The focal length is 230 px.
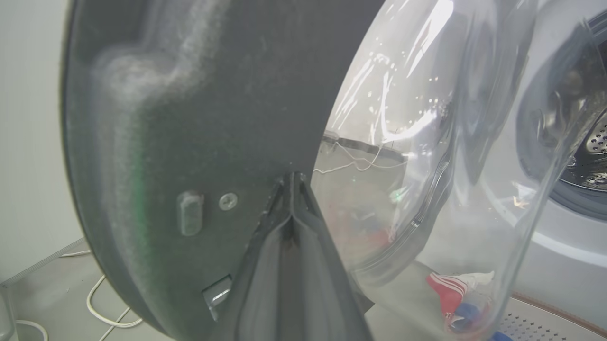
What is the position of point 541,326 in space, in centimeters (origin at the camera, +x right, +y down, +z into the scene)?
(43.3, 29.2, 38.5)

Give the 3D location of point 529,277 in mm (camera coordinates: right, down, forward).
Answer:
(444, 220, 426)

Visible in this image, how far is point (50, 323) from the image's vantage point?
1.975ft

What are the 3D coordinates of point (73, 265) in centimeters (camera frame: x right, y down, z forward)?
(-80.2, 35.5, 78.1)

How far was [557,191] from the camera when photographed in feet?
1.208

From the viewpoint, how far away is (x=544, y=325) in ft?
1.260

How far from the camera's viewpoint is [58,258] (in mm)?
802

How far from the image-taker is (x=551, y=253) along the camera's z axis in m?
0.397

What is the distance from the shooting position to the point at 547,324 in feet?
1.254

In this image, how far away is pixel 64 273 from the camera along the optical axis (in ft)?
2.470

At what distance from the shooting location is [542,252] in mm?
404

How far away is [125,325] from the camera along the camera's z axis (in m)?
0.586
